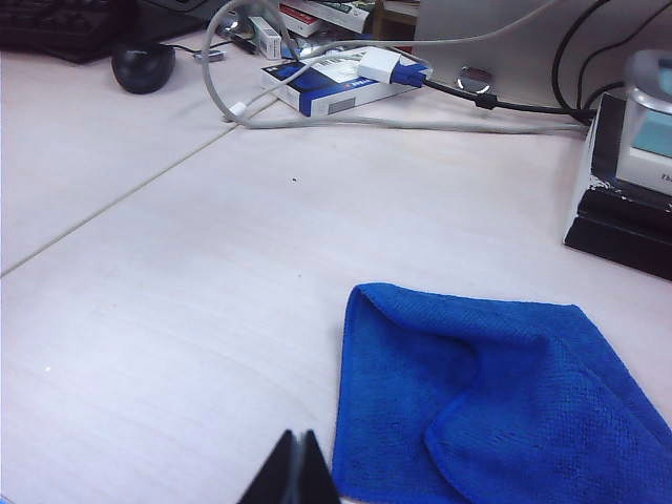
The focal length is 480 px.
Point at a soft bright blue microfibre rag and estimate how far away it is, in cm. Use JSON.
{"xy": [477, 401], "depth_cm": 24.7}
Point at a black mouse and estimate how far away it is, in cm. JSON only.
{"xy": [143, 65], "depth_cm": 51.3}
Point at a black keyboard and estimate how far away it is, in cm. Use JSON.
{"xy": [76, 25], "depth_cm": 55.3}
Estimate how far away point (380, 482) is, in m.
0.218
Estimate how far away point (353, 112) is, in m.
0.533
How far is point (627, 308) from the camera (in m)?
0.330
